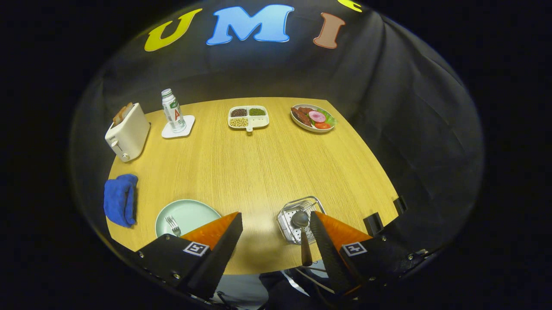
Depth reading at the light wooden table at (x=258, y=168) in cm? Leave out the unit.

39.8

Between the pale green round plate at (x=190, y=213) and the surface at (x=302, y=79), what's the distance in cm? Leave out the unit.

80.1

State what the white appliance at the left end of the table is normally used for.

Toasting bread

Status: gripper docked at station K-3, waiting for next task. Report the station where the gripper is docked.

K-3

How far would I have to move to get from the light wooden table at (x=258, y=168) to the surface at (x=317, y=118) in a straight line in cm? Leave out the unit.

37.9

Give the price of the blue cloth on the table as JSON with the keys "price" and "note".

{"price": null, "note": "The photo doesn't show what the cloth cost, so I can't tell."}

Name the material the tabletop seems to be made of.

Light-coloured wood

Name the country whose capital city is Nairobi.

Kenya

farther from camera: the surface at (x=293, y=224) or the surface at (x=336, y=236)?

surface at (x=293, y=224)

